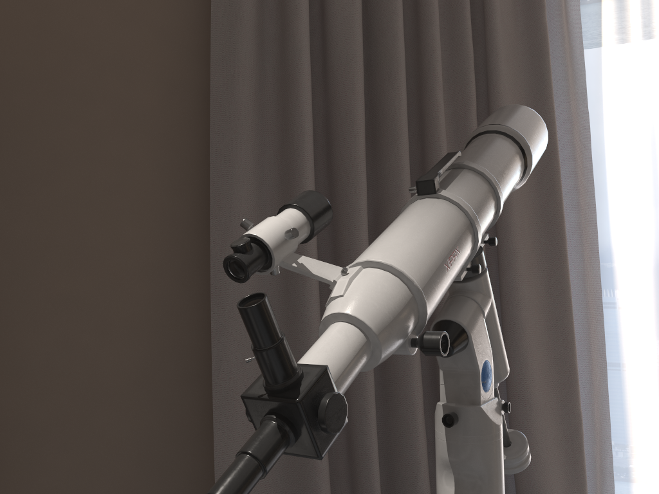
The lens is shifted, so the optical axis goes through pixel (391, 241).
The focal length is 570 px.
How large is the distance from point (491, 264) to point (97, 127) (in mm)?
1012

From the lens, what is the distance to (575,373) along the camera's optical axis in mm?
1404

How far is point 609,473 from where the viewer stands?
1.51 m

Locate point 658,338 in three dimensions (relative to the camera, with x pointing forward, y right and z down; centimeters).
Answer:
(177, 83, 30)

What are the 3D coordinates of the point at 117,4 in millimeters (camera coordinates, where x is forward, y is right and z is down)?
(1308, -633, -547)

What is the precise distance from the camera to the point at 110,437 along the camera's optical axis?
4.02 feet

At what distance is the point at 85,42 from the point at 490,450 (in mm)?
1220

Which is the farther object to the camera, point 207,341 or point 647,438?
point 647,438

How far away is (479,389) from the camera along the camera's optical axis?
2.36 ft

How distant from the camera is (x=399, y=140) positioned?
4.42 feet

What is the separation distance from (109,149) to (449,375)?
0.97 m

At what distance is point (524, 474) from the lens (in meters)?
1.32

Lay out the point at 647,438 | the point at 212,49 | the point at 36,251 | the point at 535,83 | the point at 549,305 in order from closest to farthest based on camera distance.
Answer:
the point at 36,251 < the point at 212,49 < the point at 549,305 < the point at 535,83 < the point at 647,438

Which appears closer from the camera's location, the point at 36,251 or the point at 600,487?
the point at 36,251

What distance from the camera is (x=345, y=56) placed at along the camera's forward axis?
134 centimetres

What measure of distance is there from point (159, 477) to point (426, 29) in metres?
1.23

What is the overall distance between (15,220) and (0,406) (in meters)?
0.38

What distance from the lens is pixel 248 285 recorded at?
1257 mm

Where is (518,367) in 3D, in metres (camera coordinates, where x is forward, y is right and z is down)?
(1.36, 0.30, 0.30)

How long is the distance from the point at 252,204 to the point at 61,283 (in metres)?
0.44

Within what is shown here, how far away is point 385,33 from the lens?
4.55 feet

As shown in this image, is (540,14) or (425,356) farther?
(540,14)

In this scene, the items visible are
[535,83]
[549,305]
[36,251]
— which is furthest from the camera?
[535,83]
